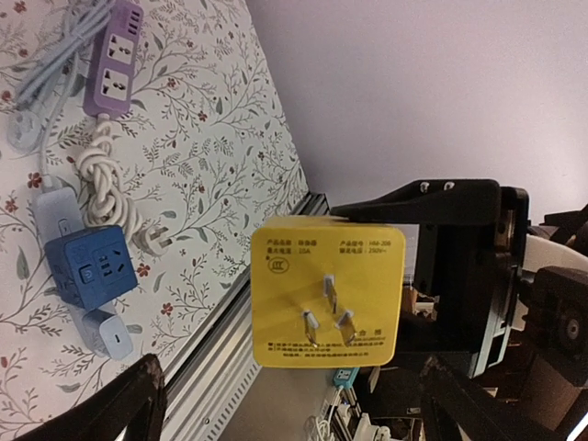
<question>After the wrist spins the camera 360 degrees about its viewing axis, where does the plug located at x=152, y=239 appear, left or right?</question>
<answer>Left.</answer>
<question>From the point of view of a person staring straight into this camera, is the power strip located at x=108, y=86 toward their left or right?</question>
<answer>Right.</answer>
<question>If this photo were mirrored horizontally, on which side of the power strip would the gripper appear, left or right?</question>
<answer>Left.</answer>
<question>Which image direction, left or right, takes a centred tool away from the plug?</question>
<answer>Right.</answer>
